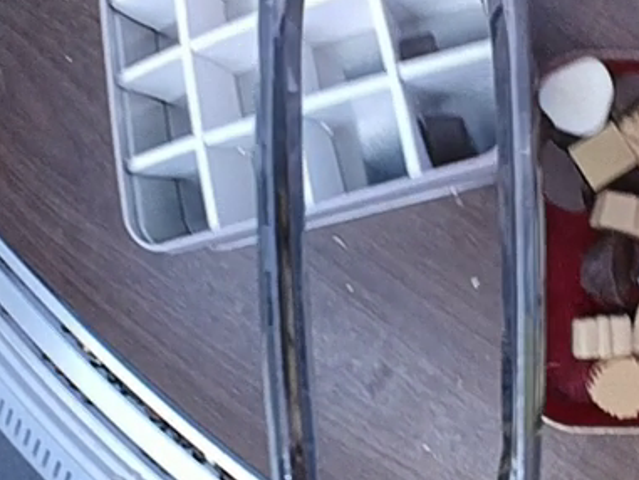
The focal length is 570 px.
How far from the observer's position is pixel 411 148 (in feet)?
0.710

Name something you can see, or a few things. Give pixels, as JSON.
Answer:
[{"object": "white divided box", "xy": [195, 198]}]

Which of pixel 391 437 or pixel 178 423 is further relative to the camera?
pixel 178 423

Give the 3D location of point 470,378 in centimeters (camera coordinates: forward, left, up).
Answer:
(26.0, -7.1, -6.6)

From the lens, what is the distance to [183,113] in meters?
0.309

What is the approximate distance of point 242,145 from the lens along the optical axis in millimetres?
259

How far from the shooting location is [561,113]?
0.225m

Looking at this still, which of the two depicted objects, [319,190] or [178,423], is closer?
[319,190]

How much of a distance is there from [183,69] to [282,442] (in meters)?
0.219

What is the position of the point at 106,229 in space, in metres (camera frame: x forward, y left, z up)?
(0.333, 0.131, 0.007)

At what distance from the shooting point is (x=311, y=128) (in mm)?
244

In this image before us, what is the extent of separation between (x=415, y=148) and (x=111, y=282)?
0.689 ft

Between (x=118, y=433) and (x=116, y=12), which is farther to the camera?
(x=118, y=433)

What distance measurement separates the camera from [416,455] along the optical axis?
269 millimetres

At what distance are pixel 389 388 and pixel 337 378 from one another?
0.089ft

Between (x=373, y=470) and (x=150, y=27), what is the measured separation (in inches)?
10.68

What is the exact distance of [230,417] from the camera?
305 millimetres

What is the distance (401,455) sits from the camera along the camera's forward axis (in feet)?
0.892
